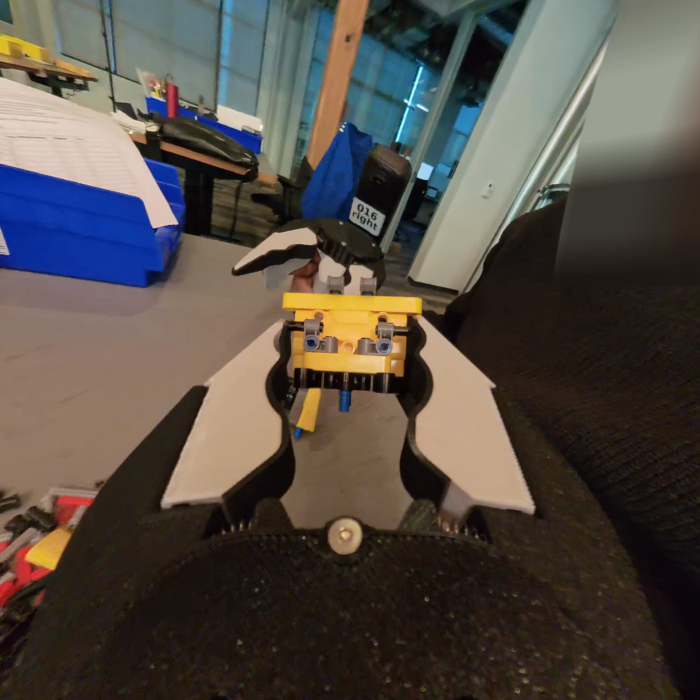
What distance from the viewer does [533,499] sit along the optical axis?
0.06 metres

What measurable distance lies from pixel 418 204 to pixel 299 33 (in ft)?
10.35

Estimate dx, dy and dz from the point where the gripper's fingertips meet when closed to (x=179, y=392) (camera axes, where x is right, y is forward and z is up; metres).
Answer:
(-0.140, 0.089, -0.050)

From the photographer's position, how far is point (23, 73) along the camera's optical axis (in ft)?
9.54

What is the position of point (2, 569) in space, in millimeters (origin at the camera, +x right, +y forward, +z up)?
(-153, 129, -97)

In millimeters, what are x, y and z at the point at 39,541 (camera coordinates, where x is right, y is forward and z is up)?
(-149, 141, -92)

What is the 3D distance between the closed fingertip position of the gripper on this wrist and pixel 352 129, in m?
1.98

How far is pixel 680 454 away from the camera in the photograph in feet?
0.51

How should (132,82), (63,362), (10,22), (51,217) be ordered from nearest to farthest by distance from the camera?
(63,362)
(51,217)
(10,22)
(132,82)

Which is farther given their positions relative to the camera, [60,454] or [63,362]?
[63,362]

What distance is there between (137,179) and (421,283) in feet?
10.28

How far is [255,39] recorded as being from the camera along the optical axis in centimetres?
454.5

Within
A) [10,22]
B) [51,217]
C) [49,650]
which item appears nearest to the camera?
[49,650]

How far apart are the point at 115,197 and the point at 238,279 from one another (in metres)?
0.17

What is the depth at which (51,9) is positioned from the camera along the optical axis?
3.86m

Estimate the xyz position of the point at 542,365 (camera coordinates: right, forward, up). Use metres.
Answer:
(0.157, 0.239, -0.012)

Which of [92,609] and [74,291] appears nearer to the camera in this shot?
[92,609]

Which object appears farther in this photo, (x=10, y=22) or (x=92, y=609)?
(x=10, y=22)

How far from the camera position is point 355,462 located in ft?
0.79

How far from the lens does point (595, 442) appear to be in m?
0.18

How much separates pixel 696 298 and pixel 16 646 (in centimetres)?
37.2

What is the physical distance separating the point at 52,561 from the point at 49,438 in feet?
0.27

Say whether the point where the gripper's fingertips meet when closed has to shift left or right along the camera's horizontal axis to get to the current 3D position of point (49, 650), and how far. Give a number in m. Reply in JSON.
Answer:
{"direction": "left", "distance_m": 0.044}

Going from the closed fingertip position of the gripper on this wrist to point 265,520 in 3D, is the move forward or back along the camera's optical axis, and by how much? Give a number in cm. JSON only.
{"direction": "back", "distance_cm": 9.5}

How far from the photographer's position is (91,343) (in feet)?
0.83

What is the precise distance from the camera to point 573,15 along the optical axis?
210.1cm

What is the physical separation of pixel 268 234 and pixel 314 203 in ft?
4.15
